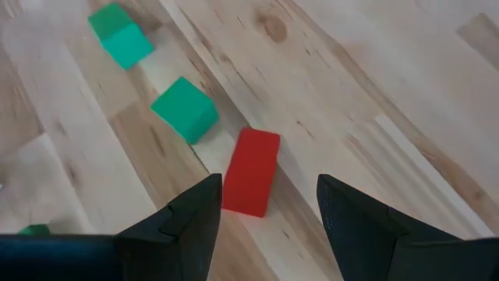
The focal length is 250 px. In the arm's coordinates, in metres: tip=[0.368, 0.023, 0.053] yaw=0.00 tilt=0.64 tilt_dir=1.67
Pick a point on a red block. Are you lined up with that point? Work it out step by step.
Red block: at (251, 172)
Spot straight below the gripper: (273, 198)
Offset right in the picture ≈ -0.014 m
Offset up in the picture ≈ 0.015 m
Picture right, in the arm's axes = (cos(yaw), sin(yaw)) = (cos(0.00), sin(0.00)) = (1.000, 0.000)
Picture up, in the arm's axes = (-sin(yaw), cos(yaw)) = (0.000, 1.000)
Move = offset right · picture right + offset up · picture up = -0.014 · (1.000, 0.000) + 0.015 · (0.000, 1.000) = (-0.014, 0.015) m
New position = tip + move = (0.368, 0.023) + (-0.014, 0.015) = (0.354, 0.038) m
Length of the move = √((-0.014)² + 0.015²) = 0.021 m
Lined up (within 0.02 m)? 0.021 ≥ 0.02, so no
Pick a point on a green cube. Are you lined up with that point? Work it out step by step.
Green cube: at (185, 109)
Spot straight below the gripper: (273, 198)
Offset right in the picture ≈ -0.056 m
Offset up in the picture ≈ 0.054 m
Picture right, in the arm's axes = (cos(yaw), sin(yaw)) = (cos(0.00), sin(0.00)) = (1.000, 0.000)
Picture up, in the arm's axes = (-sin(yaw), cos(yaw)) = (0.000, 1.000)
Move = offset right · picture right + offset up · picture up = -0.056 · (1.000, 0.000) + 0.054 · (0.000, 1.000) = (-0.056, 0.054) m
New position = tip + move = (0.368, 0.023) + (-0.056, 0.054) = (0.312, 0.077) m
Length of the move = √((-0.056)² + 0.054²) = 0.078 m
Lined up (within 0.02 m)? 0.078 ≥ 0.02, so no
